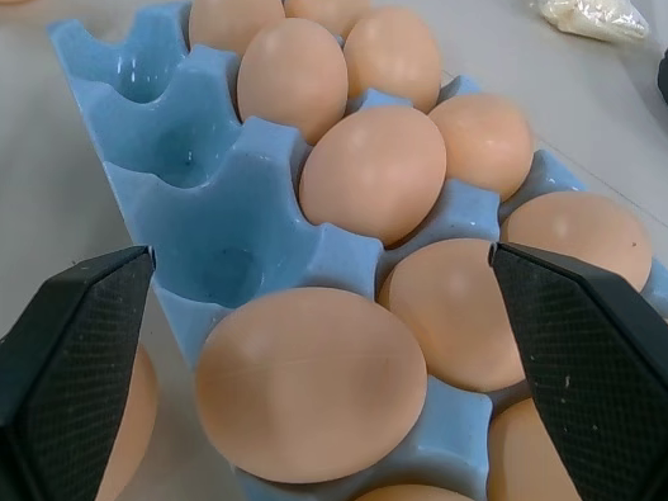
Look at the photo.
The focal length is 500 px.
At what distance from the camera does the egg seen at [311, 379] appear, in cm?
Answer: ~9.6 cm
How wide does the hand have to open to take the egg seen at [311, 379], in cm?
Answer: ~4.8 cm
